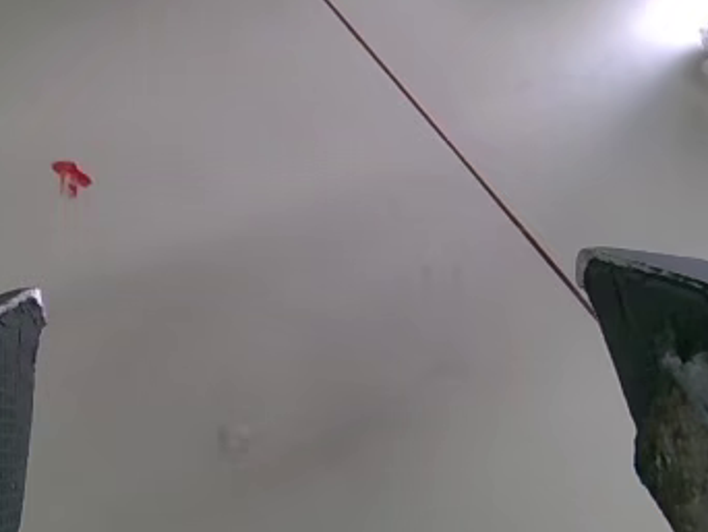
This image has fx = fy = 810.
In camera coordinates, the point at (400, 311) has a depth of 0.267 m.
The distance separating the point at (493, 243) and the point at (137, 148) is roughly 0.132 m.
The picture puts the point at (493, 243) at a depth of 0.300 m.
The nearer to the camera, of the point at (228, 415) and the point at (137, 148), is the point at (228, 415).
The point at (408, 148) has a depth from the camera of 0.313 m.
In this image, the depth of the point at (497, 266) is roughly 0.295 m.
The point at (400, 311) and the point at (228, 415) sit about 0.072 m from each other.
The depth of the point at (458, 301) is 0.279 m.
